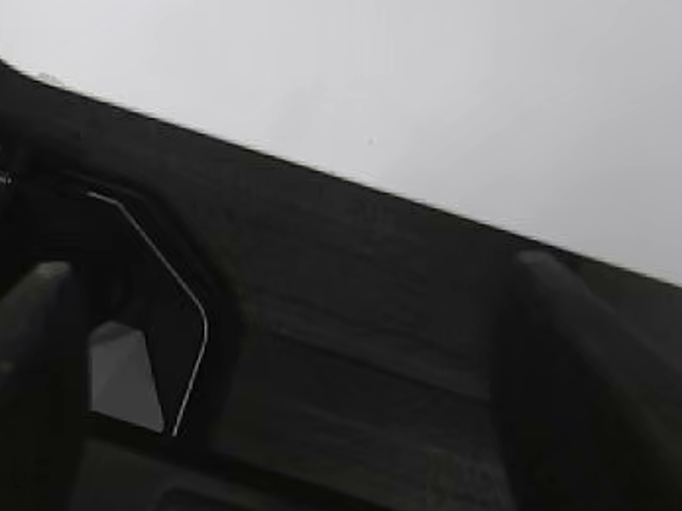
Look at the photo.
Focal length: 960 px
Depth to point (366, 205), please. I'd estimate 963 millimetres.
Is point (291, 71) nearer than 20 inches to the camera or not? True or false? True
